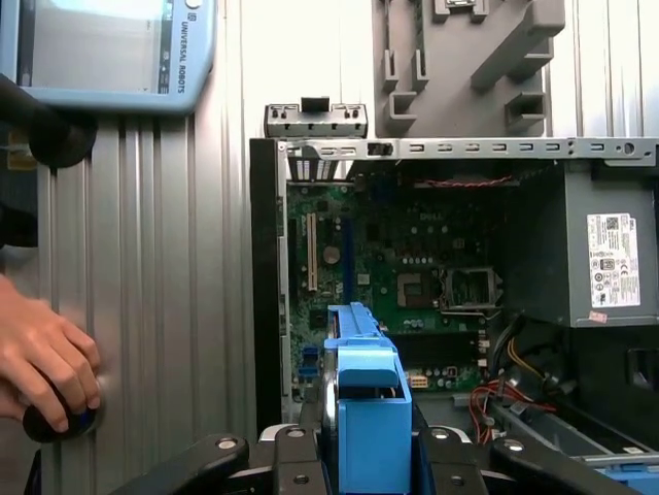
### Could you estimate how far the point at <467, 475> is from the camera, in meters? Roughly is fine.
0.09

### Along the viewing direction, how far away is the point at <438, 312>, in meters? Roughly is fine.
0.47

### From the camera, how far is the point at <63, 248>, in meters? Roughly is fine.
0.47

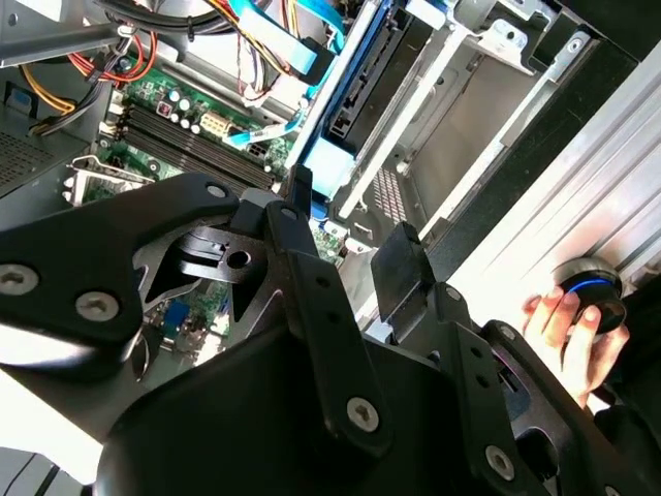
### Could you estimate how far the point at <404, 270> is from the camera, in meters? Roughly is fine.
0.14

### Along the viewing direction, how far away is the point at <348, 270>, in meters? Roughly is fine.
0.38

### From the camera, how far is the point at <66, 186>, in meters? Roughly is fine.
0.35

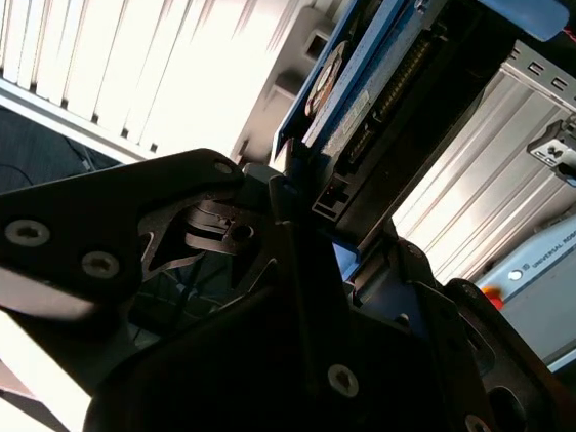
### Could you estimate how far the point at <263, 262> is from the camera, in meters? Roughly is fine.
0.10

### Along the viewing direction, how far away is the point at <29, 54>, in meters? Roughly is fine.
0.48

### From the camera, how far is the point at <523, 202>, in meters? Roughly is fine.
0.53

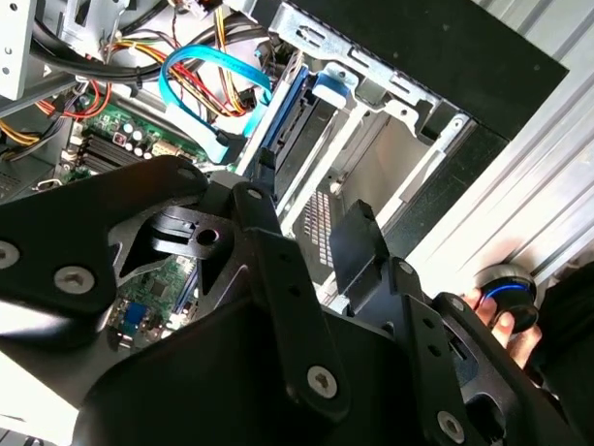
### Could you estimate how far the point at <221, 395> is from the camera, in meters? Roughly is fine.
0.06

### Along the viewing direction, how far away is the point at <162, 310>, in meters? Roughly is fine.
0.46

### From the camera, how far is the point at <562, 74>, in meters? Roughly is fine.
0.16

